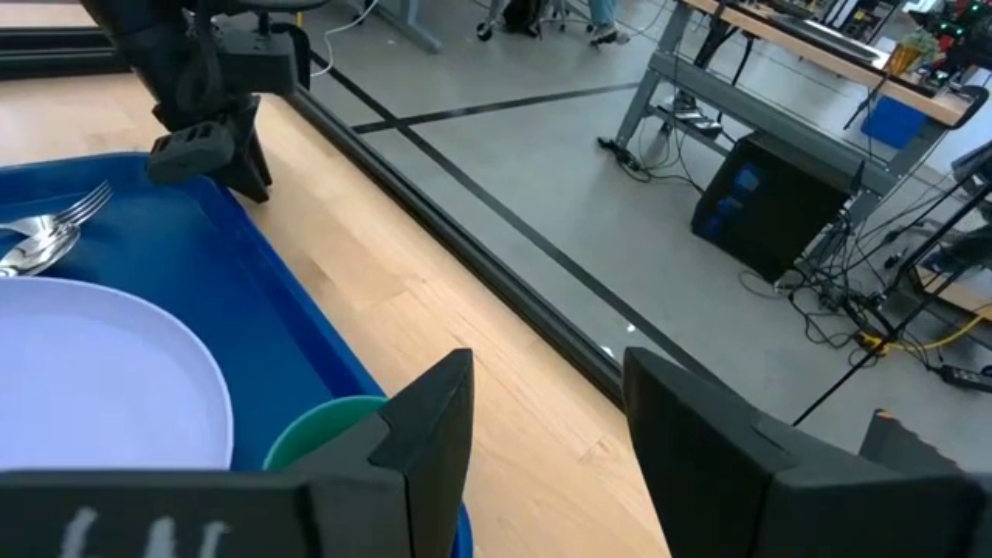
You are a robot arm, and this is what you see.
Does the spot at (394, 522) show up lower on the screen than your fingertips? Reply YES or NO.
YES.
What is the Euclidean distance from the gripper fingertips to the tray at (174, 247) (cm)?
Approximately 38.6 cm.
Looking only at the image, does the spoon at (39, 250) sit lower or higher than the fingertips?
Higher.
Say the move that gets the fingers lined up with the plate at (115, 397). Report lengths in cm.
Left by 23.2 cm and down by 10.7 cm.
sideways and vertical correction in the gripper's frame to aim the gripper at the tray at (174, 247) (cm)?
Left by 26.5 cm and down by 5.5 cm.
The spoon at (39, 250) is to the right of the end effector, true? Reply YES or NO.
NO.
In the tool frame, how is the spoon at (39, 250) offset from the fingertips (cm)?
Left by 32.4 cm, down by 4.3 cm and forward by 22.6 cm.
